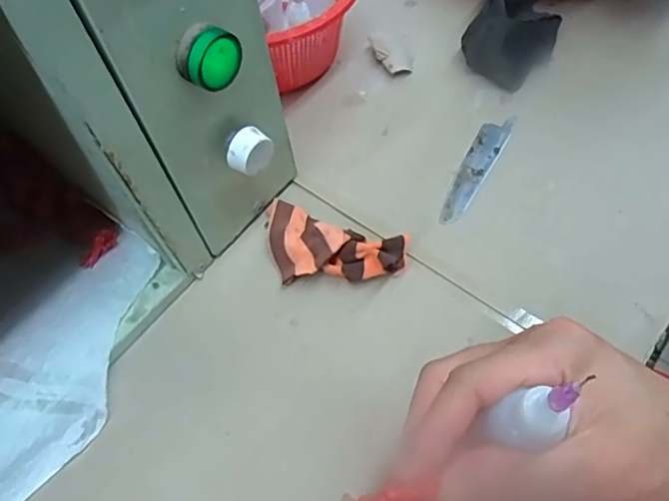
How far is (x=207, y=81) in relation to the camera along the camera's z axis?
0.264 meters

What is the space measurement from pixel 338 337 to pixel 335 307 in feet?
0.061

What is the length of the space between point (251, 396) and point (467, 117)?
0.253 m

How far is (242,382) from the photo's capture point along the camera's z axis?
33.6 cm

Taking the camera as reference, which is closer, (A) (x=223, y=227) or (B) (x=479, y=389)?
(B) (x=479, y=389)

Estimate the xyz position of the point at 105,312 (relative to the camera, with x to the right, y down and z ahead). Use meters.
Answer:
(-0.138, 0.038, 0.343)

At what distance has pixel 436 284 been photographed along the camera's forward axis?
35.2 centimetres

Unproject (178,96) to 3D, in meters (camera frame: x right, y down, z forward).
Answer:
(-0.075, -0.074, 0.274)

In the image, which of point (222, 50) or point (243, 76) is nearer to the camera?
point (222, 50)

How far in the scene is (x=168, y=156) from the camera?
29.0 centimetres

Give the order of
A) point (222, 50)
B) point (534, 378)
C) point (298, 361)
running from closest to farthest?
1. point (534, 378)
2. point (222, 50)
3. point (298, 361)

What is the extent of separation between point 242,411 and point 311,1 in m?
0.309

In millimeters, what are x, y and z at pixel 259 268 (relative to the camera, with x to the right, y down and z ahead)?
(-48, 12, 365)

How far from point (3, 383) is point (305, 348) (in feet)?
0.562

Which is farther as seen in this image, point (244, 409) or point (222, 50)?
point (244, 409)

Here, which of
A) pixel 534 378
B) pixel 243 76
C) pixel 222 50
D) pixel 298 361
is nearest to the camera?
pixel 534 378

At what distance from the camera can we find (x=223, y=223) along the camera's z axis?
356 millimetres

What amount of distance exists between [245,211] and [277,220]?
0.072ft

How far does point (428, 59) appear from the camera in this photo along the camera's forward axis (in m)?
0.450

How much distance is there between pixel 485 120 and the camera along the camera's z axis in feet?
1.387

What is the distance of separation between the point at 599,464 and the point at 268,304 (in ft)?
0.692

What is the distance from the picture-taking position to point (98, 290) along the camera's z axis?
13.82 inches

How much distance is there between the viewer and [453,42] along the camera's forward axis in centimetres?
45.5
